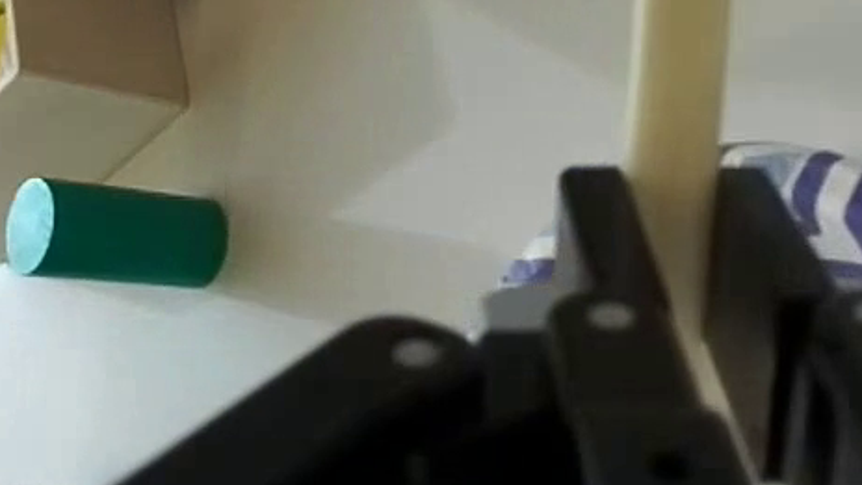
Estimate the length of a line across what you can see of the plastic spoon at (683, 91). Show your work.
Real size ≈ 1.1 cm
Endpoints: (633, 89), (726, 93)
Apparent size = √((726 - 633)² + (93 - 89)²) = 93 px
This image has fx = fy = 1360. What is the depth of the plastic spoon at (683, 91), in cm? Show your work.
Distance = focal length × real size / apparent size = 1360 × 1.1 / 93 = 16.1 cm
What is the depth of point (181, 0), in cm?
47.0
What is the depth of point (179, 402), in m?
0.439
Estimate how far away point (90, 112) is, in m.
0.444
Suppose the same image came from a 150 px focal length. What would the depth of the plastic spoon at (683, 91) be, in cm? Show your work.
Distance = focal length × real size / apparent size = 150 × 1.1 / 93 = 1.8 cm
